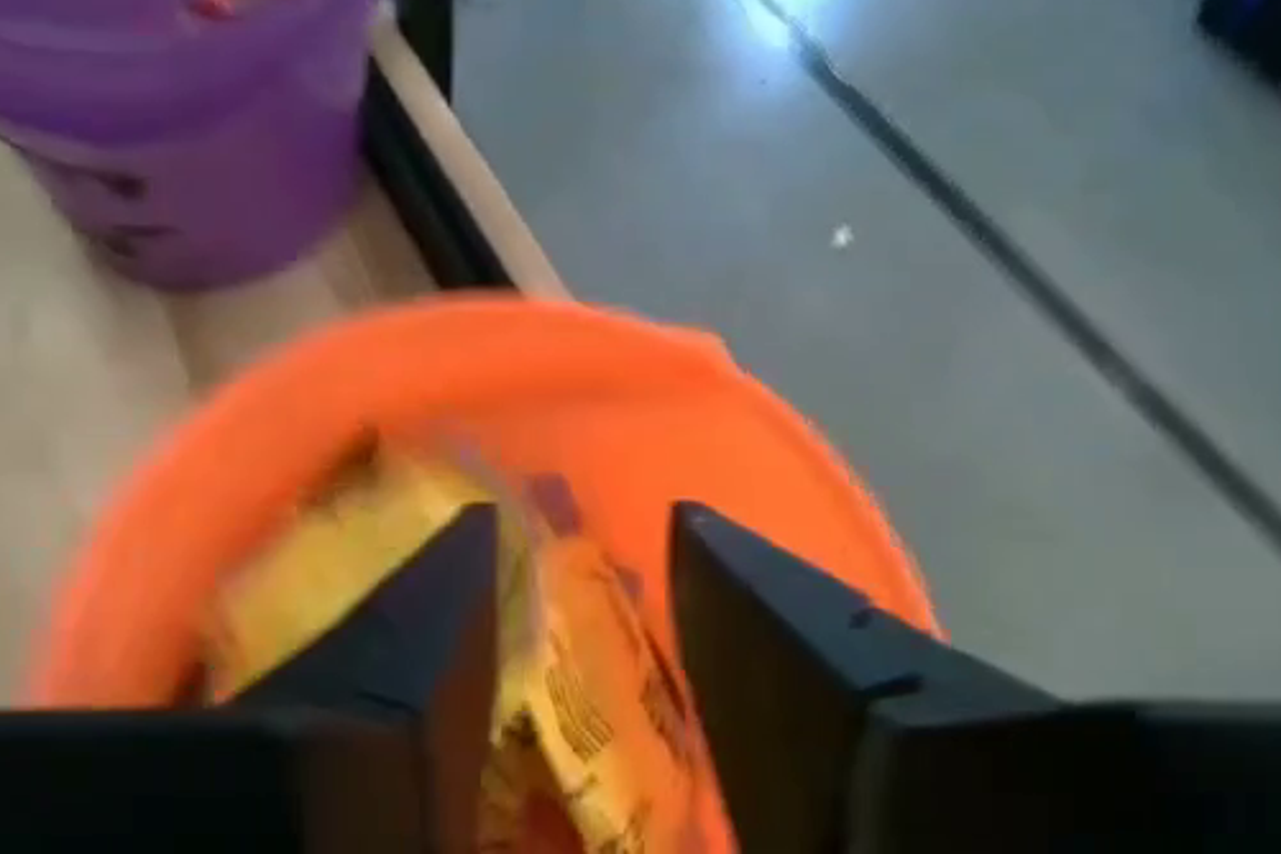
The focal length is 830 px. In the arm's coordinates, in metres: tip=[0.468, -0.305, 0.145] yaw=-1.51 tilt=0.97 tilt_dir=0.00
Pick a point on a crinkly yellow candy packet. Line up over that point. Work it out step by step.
Crinkly yellow candy packet: pixel (566, 686)
Spot straight below the gripper: (548, 661)
Error right in the picture ≈ 0.004 m
Error up in the picture ≈ -0.004 m
Picture right, in the arm's axes = (cos(yaw), sin(yaw)) = (cos(-1.51), sin(-1.51)) = (0.061, -0.998)
Picture up, in the arm's axes = (-sin(yaw), cos(yaw)) = (0.998, 0.061)
Move = error right × picture right + error up × picture up = 0.004 × (0.061, -0.998) + (-0.004) × (0.998, 0.061) = (-0.004, -0.004) m
Goal = tip + move = (0.468, -0.305) + (-0.004, -0.004) = (0.464, -0.309) m
Distance to move = √((-0.004)² + (-0.004)²) = 0.006 m
Already lined up (within 0.02 m)? 0.006 < 0.02, so yes
